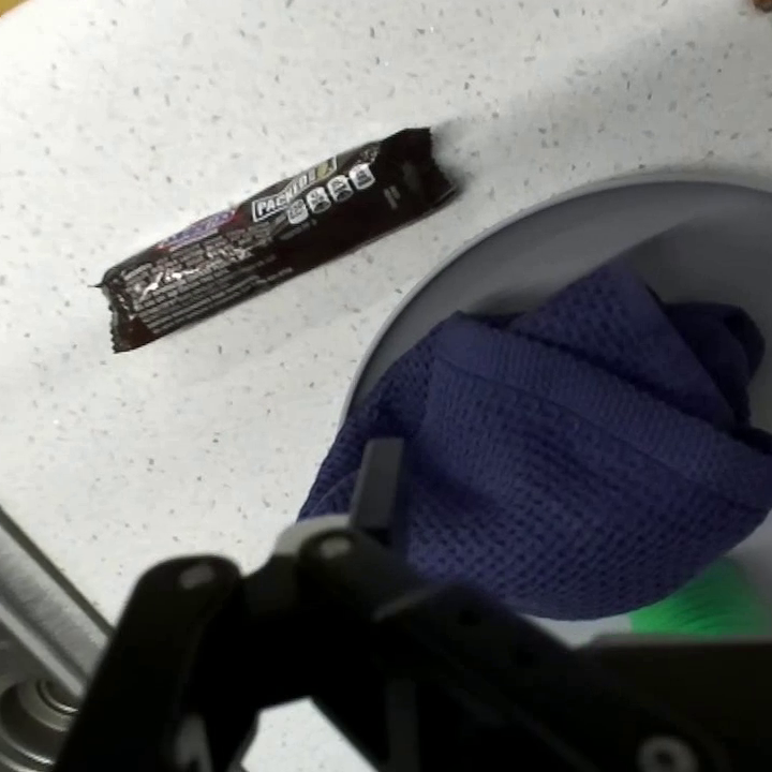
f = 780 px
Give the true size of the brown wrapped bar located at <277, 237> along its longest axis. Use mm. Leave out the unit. 131
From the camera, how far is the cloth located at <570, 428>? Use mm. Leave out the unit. 254
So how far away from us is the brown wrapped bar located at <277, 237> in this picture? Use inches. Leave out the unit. 10.6
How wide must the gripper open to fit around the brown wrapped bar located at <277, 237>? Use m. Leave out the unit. 0.032
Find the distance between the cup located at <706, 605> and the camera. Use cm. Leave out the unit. 34.2
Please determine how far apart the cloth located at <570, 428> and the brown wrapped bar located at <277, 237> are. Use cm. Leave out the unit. 12.0
